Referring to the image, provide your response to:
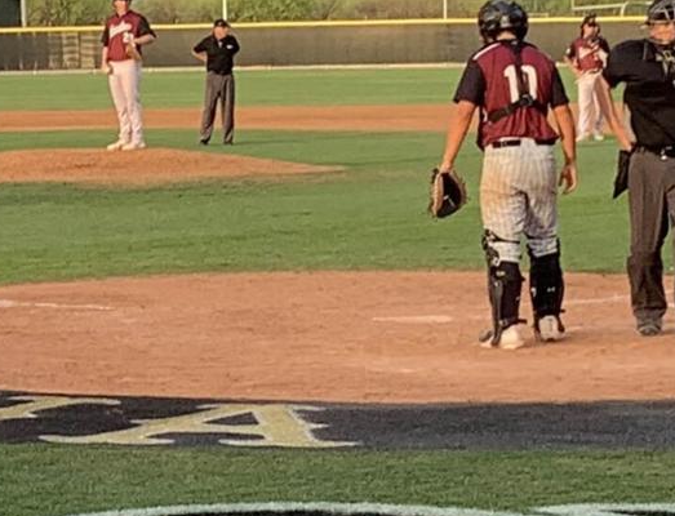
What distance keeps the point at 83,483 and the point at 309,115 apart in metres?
33.9

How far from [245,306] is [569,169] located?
268 cm

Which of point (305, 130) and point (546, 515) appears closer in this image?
point (546, 515)

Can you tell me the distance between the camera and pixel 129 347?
1211 centimetres

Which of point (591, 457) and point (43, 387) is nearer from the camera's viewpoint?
point (591, 457)

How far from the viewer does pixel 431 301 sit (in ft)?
46.3

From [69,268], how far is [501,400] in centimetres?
675

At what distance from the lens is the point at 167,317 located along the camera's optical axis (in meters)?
13.4

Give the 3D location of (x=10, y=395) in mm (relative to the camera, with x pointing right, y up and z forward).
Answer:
(-1494, -631, 10372)

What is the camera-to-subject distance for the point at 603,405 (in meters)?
9.99

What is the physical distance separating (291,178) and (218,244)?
7.64m

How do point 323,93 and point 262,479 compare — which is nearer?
point 262,479

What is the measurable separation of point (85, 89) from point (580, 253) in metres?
43.2

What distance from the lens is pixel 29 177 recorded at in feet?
82.6

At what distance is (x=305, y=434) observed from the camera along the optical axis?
30.4 ft

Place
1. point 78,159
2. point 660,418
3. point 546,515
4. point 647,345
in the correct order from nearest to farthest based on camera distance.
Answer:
1. point 546,515
2. point 660,418
3. point 647,345
4. point 78,159

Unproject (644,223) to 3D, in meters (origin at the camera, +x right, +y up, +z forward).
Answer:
(1.60, 0.18, 12.02)

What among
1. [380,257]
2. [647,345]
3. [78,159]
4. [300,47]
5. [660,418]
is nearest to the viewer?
[660,418]

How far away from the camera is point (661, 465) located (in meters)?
8.50

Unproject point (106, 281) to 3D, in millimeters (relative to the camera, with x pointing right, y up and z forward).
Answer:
(-1568, -164, 15413)

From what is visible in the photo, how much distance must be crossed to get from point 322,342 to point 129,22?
15891mm

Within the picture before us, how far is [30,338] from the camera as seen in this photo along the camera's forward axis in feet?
41.0

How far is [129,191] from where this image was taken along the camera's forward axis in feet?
77.8
